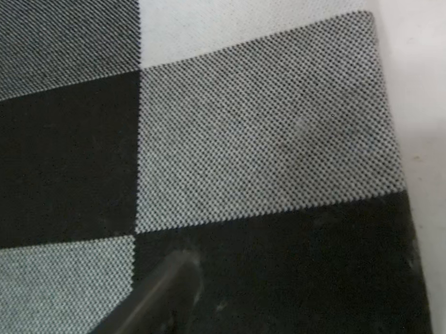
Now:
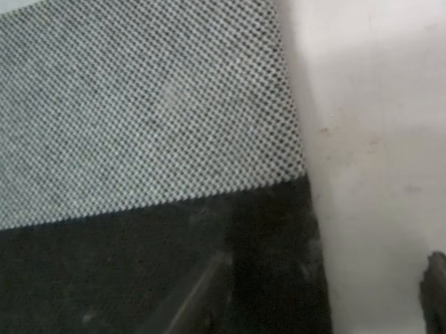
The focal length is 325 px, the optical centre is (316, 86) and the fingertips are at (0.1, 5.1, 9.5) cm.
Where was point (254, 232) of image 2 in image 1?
[367, 233]
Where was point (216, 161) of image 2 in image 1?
[335, 177]
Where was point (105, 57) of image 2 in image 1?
[249, 97]
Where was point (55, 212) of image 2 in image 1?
[198, 216]
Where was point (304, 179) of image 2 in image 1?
[406, 192]
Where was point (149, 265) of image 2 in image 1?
[277, 261]
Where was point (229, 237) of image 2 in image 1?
[347, 237]
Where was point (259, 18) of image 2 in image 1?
[373, 72]
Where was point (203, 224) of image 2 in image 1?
[324, 227]
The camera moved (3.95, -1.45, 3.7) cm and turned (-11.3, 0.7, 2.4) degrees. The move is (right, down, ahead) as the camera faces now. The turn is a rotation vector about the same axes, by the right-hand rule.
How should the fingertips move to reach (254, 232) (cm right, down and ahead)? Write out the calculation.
In image 1: (367, 233)
Lens distortion: small
Corrected for the turn = (367, 233) rotated by (11.3, -0.7, -2.4) degrees = (364, 159)
Shift in x = 364 − 254 = 110 px
Pixels from centre = 364 − 316 = 48 px
Depth = (focal length × move right − pixels from centre × move ahead) ÷ shift = (325 × 3.95 − 48 × 3.7) ÷ 110 = (1283.75 − 177.6) ÷ 110 = 1106.15 ÷ 110 = 10.1 cm
Right of the camera ≈ -1.9 cm
Down from the camera ≈ 4.2 cm
Offset = (right, down, depth) − fingertips = (-1.9, 4.2, 10.1) − (0.1, 5.1, 9.5) = (-2.0, -0.9, 0.6) cm
Between the fingers? maybe
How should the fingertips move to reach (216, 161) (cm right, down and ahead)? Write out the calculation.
In image 1: (335, 177)
Lens distortion: small
Corrected for the turn = (335, 177) rotated by (11.3, -0.7, -2.4) degrees = (333, 110)
Shift in x = 333 − 216 = 117 px
Pixels from centre = 333 − 316 = 17 px
Depth = (focal length × move right − pixels from centre × move ahead) ÷ shift = (325 × 3.95 − 17 × 3.7) ÷ 117 = (1283.75 − 62.9) ÷ 117 = 1220.85 ÷ 117 = 10.4 cm
Right of the camera = (x − centre x) × depth ÷ focal length = (216 − 316) × 10.4 ÷ 325 = -3.2 cm
Down from the camera = (y − centre y) × depth ÷ focal length = (161 − 86) × 10.4 ÷ 325 = 2.4 cm
Offset = (right, down, depth) − fingertips = (-3.2, 2.4, 10.4) − (0.1, 5.1, 9.5) = (-3.3, -2.7, 0.9) cm
Between the fingers? no
